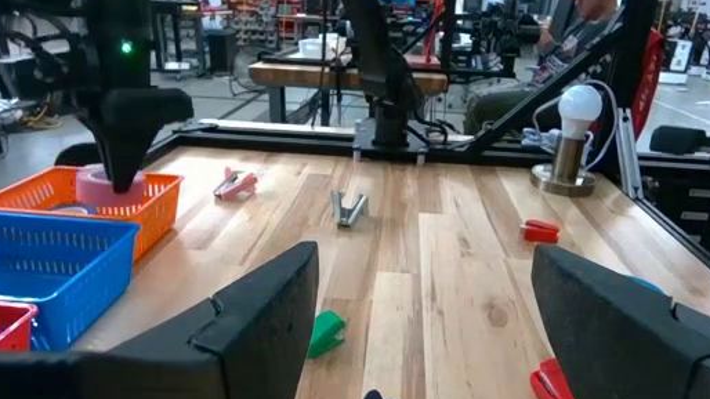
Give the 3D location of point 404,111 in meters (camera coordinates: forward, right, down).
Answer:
(0.757, 0.085, -0.151)

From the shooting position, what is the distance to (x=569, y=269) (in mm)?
87

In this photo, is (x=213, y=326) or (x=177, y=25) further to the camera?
(x=177, y=25)

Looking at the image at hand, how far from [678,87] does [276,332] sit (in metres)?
4.591

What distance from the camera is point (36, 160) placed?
305.6 cm

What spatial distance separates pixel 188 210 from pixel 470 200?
385 mm

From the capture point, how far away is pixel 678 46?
3588mm

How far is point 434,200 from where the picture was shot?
0.642 meters

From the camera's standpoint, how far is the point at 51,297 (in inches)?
12.51

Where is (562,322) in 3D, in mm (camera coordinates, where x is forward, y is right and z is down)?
(90, 43, 26)

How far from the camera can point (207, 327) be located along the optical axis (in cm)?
6.7

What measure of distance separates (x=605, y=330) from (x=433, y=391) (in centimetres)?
26.8

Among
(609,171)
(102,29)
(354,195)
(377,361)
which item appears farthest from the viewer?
(609,171)

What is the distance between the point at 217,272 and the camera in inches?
17.94

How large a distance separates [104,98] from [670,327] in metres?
0.431

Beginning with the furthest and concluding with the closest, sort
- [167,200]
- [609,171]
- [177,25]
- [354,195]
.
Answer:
1. [177,25]
2. [609,171]
3. [354,195]
4. [167,200]

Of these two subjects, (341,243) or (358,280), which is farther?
(341,243)

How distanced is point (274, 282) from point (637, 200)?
2.423ft

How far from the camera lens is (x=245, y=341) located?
0.067m

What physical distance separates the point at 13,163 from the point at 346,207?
325.9cm

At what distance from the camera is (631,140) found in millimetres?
710

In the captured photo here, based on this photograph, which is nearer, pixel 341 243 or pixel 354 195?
pixel 341 243

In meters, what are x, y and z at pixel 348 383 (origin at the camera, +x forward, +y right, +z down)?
(0.326, -0.004, 0.133)
